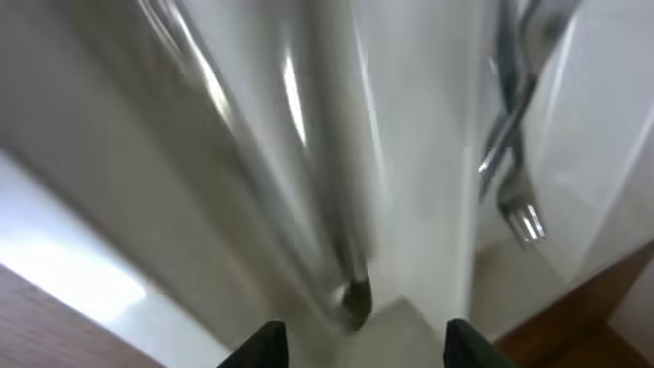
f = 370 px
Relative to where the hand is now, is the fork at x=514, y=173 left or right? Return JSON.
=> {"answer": "right"}
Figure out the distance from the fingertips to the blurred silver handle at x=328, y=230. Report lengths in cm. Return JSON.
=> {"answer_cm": 9.1}
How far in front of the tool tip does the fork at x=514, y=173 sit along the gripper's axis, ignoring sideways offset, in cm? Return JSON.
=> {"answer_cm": 14.3}
